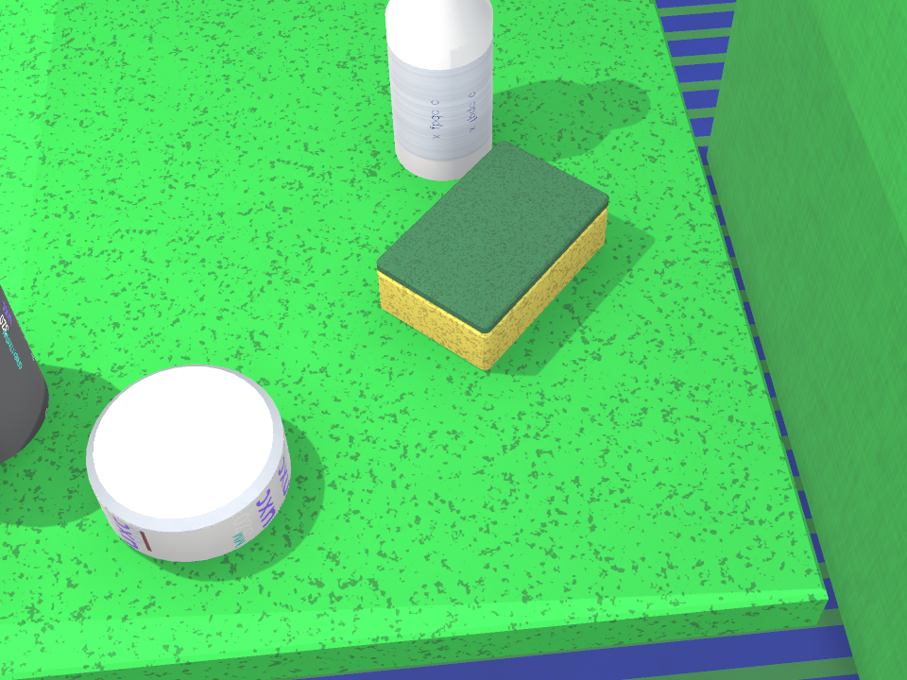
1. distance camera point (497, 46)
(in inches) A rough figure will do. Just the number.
30
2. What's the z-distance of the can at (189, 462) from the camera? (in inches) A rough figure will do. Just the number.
22
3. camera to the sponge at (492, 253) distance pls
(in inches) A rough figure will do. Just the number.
25
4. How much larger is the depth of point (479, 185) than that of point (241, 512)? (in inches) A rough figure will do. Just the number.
4
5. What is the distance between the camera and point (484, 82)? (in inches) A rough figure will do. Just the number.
26
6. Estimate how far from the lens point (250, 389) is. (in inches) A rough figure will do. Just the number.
23
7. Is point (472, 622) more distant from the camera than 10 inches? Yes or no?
yes
